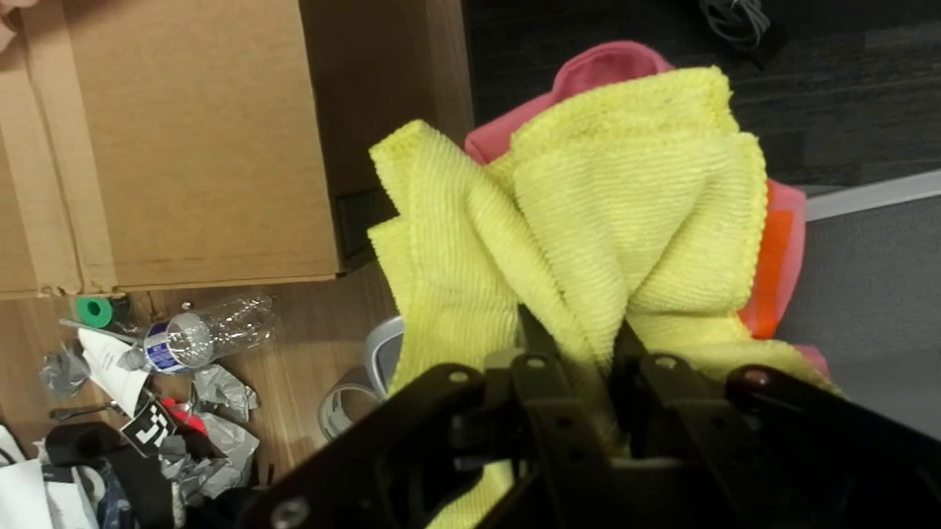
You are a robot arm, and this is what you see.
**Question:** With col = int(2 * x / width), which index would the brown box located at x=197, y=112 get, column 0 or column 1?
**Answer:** column 0

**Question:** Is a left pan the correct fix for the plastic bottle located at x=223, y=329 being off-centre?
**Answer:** yes

